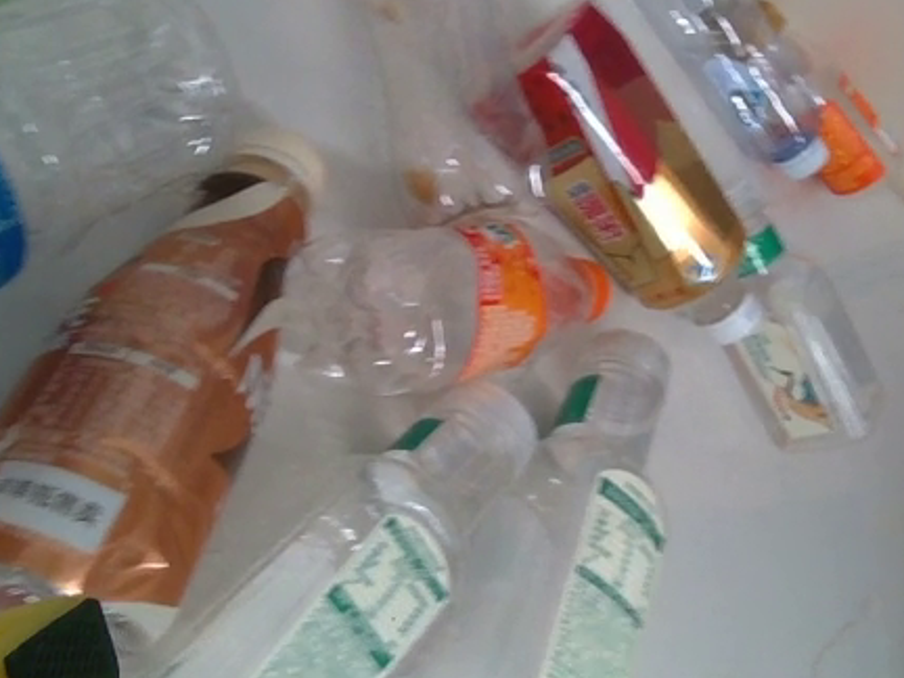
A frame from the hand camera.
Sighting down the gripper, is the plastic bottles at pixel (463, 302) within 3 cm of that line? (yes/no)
no

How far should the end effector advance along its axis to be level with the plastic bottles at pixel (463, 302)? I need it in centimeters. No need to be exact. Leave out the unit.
18

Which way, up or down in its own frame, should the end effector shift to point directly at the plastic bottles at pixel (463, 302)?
down

